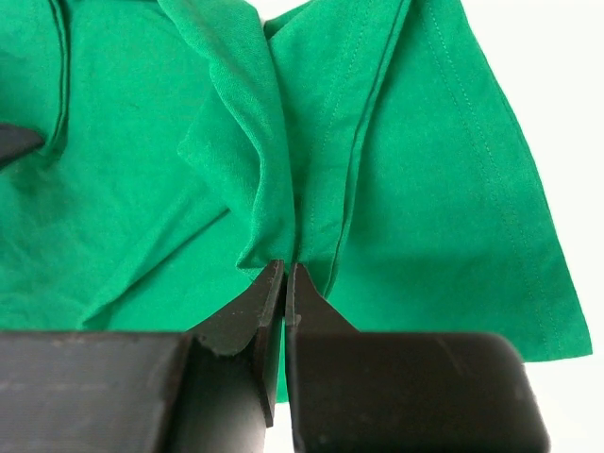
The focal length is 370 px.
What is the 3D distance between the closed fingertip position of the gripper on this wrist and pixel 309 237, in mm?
76

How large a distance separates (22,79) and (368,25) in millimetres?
289

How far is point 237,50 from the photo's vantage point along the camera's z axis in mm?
201

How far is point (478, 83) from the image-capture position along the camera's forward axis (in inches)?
7.50

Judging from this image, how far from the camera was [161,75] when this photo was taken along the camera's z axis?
0.256 m

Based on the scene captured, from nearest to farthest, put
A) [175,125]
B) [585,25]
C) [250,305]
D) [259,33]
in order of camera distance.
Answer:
[250,305]
[585,25]
[259,33]
[175,125]

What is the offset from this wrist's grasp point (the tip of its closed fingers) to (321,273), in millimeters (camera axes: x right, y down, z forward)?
(18, 8, 74)

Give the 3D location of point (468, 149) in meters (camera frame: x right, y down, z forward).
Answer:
(0.090, -0.045, 0.199)

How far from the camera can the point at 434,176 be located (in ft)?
0.683

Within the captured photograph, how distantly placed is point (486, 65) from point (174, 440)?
214 mm

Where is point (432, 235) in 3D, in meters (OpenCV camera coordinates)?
(0.076, 0.002, 0.215)

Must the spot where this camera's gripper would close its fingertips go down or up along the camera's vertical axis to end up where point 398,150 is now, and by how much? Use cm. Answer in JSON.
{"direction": "up", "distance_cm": 6.4}

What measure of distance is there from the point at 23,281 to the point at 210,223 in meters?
0.236

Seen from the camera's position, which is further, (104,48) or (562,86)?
(104,48)

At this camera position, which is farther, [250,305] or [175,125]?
[175,125]

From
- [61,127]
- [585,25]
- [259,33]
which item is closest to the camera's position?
[585,25]

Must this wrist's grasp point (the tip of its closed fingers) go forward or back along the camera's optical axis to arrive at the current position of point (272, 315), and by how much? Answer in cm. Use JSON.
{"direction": "back", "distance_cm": 5.4}

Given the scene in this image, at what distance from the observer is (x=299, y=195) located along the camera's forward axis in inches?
8.86

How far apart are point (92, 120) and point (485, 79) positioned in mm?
278

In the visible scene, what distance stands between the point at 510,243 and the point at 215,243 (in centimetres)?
19.0

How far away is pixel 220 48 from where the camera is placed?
195 millimetres

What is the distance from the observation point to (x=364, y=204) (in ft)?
0.741

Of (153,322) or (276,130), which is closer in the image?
(276,130)

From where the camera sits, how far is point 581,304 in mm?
197

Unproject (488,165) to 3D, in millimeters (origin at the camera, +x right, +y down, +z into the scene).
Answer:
(100, -36, 197)

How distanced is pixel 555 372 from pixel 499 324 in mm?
41

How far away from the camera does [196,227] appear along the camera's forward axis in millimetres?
272
